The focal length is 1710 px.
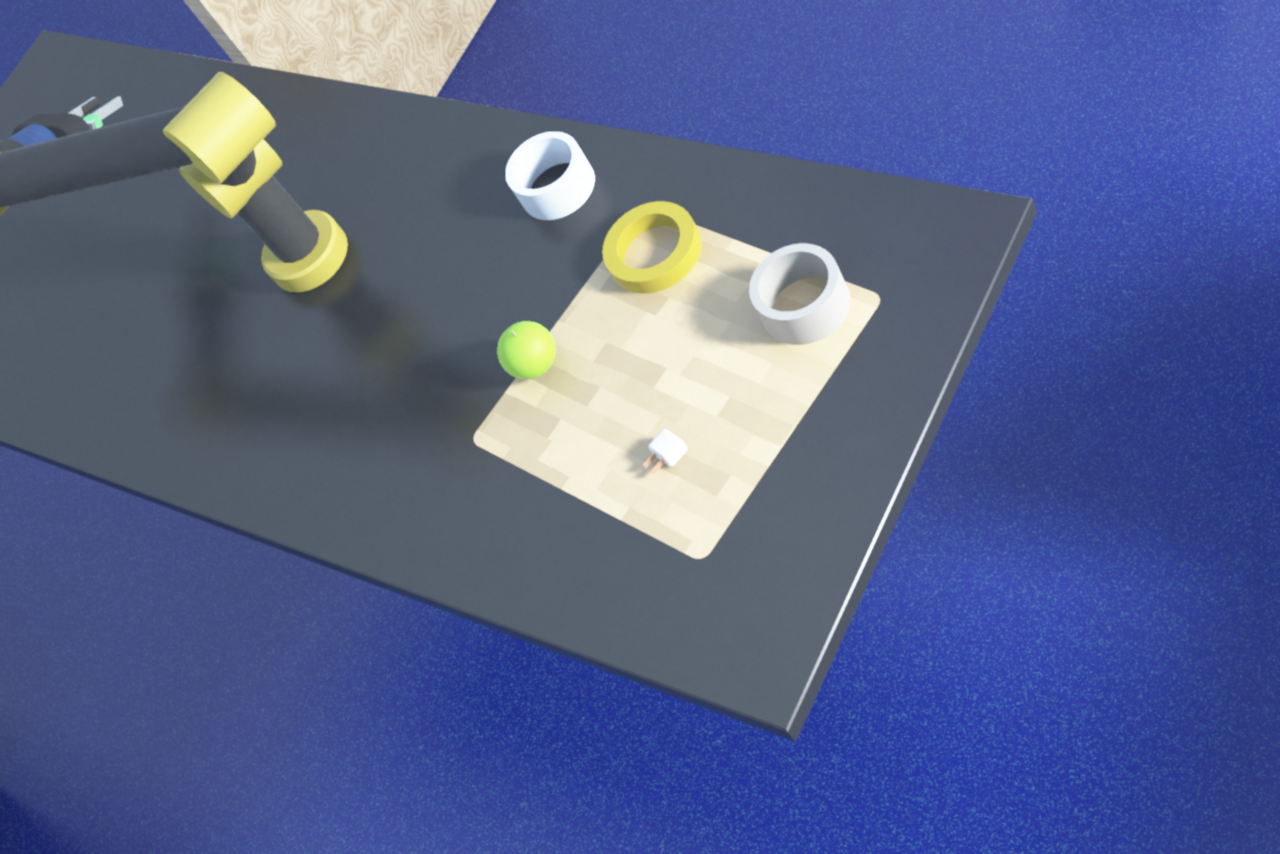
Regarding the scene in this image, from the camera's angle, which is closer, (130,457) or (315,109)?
(130,457)

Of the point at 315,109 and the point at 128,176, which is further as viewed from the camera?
the point at 315,109

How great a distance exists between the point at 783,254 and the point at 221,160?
1.966 ft

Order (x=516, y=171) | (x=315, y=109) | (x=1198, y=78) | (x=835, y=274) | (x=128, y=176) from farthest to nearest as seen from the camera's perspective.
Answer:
(x=1198, y=78)
(x=315, y=109)
(x=516, y=171)
(x=128, y=176)
(x=835, y=274)

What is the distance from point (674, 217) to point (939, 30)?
129.3 cm

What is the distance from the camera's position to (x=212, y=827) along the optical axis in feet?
8.925

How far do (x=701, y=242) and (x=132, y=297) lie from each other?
2.591ft

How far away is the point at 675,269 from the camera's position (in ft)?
6.189

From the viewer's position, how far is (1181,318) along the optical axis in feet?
8.386

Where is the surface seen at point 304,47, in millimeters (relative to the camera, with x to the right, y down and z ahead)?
(-605, -684, 3084)

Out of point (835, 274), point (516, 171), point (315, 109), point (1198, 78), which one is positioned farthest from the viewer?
point (1198, 78)

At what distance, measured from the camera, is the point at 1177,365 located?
8.264ft

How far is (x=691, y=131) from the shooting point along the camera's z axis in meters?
3.115

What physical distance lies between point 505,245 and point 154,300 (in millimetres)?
501

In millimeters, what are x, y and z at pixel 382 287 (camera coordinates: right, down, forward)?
(-311, -168, 2066)

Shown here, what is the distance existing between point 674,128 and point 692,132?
4.0cm

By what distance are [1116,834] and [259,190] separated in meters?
1.345

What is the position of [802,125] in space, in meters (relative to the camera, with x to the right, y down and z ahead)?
(0.287, -0.533, 3.025)

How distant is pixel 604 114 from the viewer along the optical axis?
3219mm

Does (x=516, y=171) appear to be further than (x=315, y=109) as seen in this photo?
No

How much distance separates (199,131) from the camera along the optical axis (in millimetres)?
1784

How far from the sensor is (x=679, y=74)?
320.1 cm

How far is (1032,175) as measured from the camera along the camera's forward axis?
2789 mm
